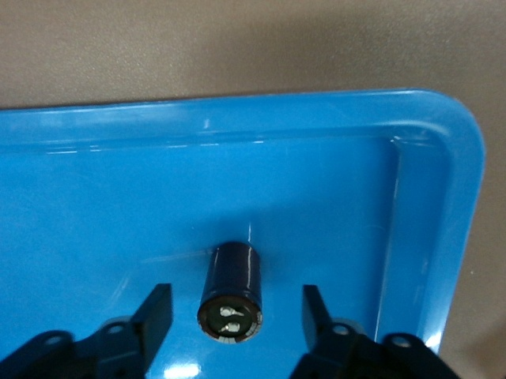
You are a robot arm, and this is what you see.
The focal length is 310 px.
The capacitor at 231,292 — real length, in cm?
About 5.1 centimetres, I think.
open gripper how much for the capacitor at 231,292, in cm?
Probably around 2.7 centimetres.
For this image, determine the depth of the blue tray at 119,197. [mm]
The depth is 160 millimetres.
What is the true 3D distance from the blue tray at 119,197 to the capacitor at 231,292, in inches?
Roughly 3.1 inches in a straight line.
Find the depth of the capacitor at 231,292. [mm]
I'd estimate 133 millimetres.
